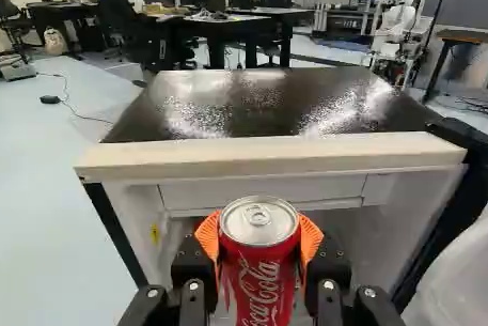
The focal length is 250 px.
Test: the silver lid near column 253, row 220 width greater than 3.2 cm?
yes

